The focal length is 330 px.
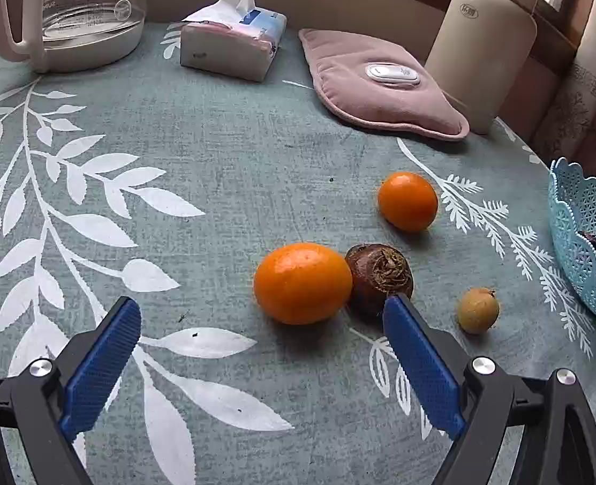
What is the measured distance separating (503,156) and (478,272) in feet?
0.739

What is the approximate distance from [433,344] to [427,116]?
26.3cm

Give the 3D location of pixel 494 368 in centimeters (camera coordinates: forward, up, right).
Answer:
(7.2, -3.5, 5.3)

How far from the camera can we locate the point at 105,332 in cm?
8.4

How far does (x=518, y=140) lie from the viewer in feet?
1.310

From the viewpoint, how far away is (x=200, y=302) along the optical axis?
0.150 meters

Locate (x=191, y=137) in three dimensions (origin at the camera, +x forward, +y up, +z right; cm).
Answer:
(21.7, 7.4, -7.5)

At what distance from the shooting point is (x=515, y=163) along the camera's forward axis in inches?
13.48

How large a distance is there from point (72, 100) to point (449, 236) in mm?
320

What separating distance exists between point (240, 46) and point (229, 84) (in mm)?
41

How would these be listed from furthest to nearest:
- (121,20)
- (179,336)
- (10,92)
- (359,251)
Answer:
(121,20) > (10,92) > (359,251) > (179,336)

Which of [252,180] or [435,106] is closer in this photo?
[252,180]

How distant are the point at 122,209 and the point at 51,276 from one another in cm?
5.7

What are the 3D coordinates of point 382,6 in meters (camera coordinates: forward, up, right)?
(0.459, 0.408, 0.164)

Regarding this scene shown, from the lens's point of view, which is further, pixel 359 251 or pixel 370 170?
pixel 370 170

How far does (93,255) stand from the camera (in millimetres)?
145

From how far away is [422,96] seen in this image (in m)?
0.294

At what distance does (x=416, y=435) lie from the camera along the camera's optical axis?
0.133 metres

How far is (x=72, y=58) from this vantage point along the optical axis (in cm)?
23.7

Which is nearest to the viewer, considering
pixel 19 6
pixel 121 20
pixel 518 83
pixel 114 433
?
pixel 114 433

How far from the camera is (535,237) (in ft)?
0.857

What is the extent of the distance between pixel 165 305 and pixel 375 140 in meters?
0.217

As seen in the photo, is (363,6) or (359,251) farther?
(363,6)
